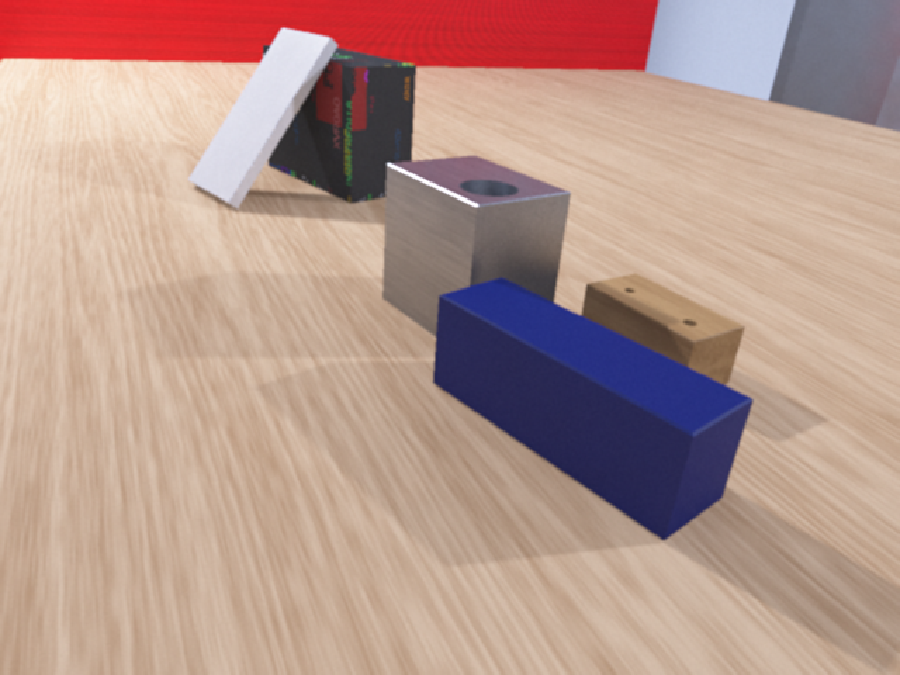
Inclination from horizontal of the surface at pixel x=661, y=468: 90°
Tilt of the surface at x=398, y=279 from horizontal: 90°
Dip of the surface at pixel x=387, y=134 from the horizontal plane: 90°
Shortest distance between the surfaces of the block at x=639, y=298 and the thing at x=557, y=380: 4.4 cm
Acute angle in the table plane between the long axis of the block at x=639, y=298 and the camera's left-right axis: 57°
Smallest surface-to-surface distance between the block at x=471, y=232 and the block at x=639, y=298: 1.4 cm
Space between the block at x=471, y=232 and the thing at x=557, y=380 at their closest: 0.9 cm
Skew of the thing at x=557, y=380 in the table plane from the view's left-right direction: 49°
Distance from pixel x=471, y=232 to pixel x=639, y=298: 8.5 cm
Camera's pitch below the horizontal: 27°
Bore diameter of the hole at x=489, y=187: 2.6 cm
